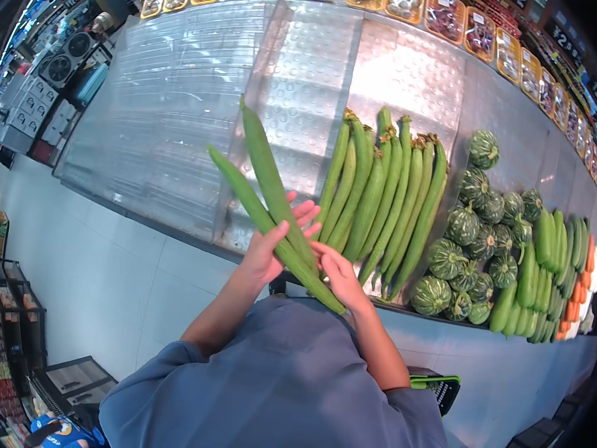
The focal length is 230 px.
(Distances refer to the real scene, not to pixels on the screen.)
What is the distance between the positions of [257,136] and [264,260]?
19.3cm

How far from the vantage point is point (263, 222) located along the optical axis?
36.3 centimetres

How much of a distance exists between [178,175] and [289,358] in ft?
2.00

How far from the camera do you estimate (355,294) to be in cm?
40.7

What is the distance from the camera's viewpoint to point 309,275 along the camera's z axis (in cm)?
38.7

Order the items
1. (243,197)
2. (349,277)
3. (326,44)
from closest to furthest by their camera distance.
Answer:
(243,197) < (349,277) < (326,44)

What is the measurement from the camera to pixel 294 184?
617mm

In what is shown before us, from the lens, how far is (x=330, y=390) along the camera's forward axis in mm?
238

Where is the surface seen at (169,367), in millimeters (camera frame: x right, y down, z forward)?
(-158, 184, 214)

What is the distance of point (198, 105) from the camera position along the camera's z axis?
22.01 inches

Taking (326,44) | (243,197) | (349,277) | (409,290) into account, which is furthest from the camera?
(409,290)

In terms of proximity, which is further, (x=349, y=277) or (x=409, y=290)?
(x=409, y=290)

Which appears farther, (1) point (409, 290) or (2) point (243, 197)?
(1) point (409, 290)

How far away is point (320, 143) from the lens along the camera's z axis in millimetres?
574

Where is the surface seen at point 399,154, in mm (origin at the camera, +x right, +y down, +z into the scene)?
(255, -171, 519)

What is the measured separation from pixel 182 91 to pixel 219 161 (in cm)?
40.8

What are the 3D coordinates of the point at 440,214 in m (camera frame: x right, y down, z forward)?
(0.397, -0.026, 0.554)

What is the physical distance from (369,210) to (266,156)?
31.2 cm

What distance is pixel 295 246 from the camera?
37.9cm

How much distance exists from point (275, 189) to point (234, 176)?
0.09 metres

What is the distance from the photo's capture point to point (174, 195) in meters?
0.66

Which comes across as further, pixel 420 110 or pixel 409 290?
pixel 409 290

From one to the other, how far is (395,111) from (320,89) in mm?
209
